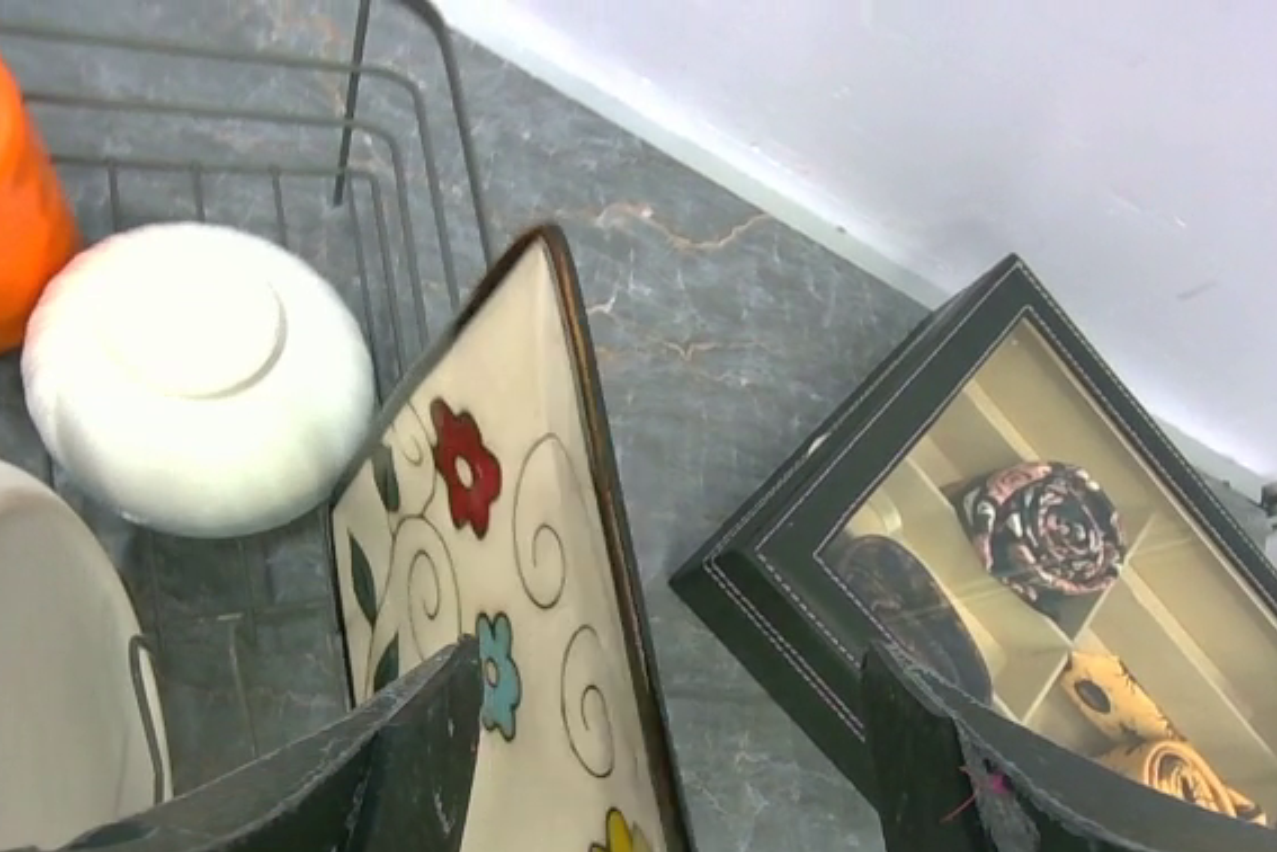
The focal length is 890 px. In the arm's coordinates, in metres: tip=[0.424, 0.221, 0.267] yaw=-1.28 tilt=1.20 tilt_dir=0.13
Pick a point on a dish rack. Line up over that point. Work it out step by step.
Dish rack: at (298, 145)
Where the gripper would land: (630, 684)
Error right in the image ≈ -0.093 m
Error up in the image ≈ 0.275 m
Image right, in the arm's axes = (cos(yaw), sin(yaw)) = (cos(-1.28), sin(-1.28)) = (0.287, -0.958)
Image up, in the arm's axes = (-sin(yaw), cos(yaw)) = (0.958, 0.287)
Move = error right × image right + error up × image up = -0.093 × (0.287, -0.958) + 0.275 × (0.958, 0.287) = (0.237, 0.168) m
New position = tip + move = (0.424, 0.221) + (0.237, 0.168) = (0.661, 0.389) m
Length of the move = √(0.237² + 0.168²) = 0.291 m
Already lined up (within 0.02 m)? 0.291 ≥ 0.02, so no
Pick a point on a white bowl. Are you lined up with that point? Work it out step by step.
White bowl: at (199, 366)
Where the gripper would land: (630, 684)
Error right in the image ≈ -0.103 m
Error up in the image ≈ 0.115 m
Image right, in the arm's axes = (cos(yaw), sin(yaw)) = (cos(-1.28), sin(-1.28)) = (0.287, -0.958)
Image up, in the arm's axes = (-sin(yaw), cos(yaw)) = (0.958, 0.287)
Move = error right × image right + error up × image up = -0.103 × (0.287, -0.958) + 0.115 × (0.958, 0.287) = (0.081, 0.132) m
New position = tip + move = (0.424, 0.221) + (0.081, 0.132) = (0.505, 0.353) m
Length of the move = √(0.081² + 0.132²) = 0.155 m
Lined up (within 0.02 m)? 0.155 ≥ 0.02, so no
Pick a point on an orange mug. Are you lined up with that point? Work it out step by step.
Orange mug: at (23, 242)
Where the gripper would land: (630, 684)
Error right in the image ≈ -0.160 m
Error up in the image ≈ 0.153 m
Image right, in the arm's axes = (cos(yaw), sin(yaw)) = (cos(-1.28), sin(-1.28)) = (0.287, -0.958)
Image up, in the arm's axes = (-sin(yaw), cos(yaw)) = (0.958, 0.287)
Move = error right × image right + error up × image up = -0.160 × (0.287, -0.958) + 0.153 × (0.958, 0.287) = (0.101, 0.197) m
New position = tip + move = (0.424, 0.221) + (0.101, 0.197) = (0.525, 0.418) m
Length of the move = √(0.101² + 0.197²) = 0.221 m
Lined up (within 0.02 m)? 0.221 ≥ 0.02, so no
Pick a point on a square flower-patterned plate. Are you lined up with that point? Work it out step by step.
Square flower-patterned plate: at (478, 524)
Where the gripper would land: (630, 684)
Error right in the image ≈ -0.021 m
Error up in the image ≈ 0.050 m
Image right, in the arm's axes = (cos(yaw), sin(yaw)) = (cos(-1.28), sin(-1.28)) = (0.287, -0.958)
Image up, in the arm's axes = (-sin(yaw), cos(yaw)) = (0.958, 0.287)
Move = error right × image right + error up × image up = -0.021 × (0.287, -0.958) + 0.050 × (0.958, 0.287) = (0.042, 0.034) m
New position = tip + move = (0.424, 0.221) + (0.042, 0.034) = (0.466, 0.255) m
Length of the move = √(0.042² + 0.034²) = 0.054 m
Lined up (within 0.02 m)? 0.054 ≥ 0.02, so no
